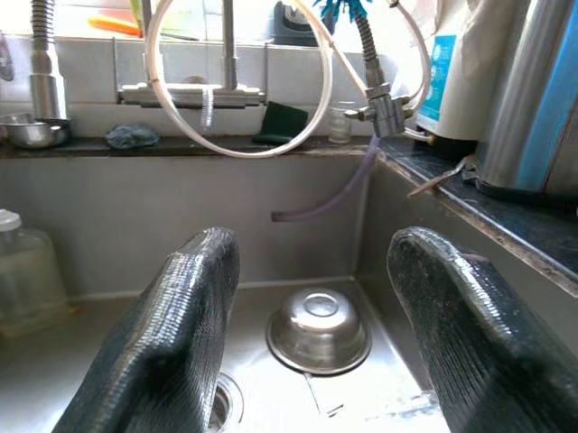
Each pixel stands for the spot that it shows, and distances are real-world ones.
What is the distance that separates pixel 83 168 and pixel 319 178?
31.8 centimetres

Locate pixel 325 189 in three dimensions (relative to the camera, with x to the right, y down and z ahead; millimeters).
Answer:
(49, -37, 536)

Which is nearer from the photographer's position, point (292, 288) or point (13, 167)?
point (13, 167)

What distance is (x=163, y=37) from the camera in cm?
47.8

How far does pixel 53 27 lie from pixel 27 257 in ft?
0.94

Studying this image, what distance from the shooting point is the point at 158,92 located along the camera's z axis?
43.6cm

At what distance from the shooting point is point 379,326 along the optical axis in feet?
1.68

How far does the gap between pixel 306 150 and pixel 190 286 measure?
1.499 ft

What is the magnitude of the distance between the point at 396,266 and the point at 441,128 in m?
0.42

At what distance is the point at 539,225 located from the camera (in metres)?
0.31

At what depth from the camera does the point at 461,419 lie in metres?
0.07

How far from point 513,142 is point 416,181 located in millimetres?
104

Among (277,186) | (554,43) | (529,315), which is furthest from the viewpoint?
(277,186)

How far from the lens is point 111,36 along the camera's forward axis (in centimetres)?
46.2

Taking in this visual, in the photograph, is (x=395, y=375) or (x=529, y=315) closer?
(x=529, y=315)

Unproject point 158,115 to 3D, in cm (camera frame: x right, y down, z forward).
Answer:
(-18.2, -13.6, 48.6)

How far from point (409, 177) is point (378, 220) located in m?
0.10

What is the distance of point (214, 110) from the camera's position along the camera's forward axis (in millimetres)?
504

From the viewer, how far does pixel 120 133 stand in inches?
18.15

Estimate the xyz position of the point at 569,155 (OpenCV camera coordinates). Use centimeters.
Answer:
(26.2, -5.6, 33.6)

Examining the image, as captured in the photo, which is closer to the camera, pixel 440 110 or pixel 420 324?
pixel 420 324

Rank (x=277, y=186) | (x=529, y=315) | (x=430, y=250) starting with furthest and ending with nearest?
(x=277, y=186) > (x=430, y=250) > (x=529, y=315)

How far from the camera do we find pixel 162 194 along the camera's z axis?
497 mm
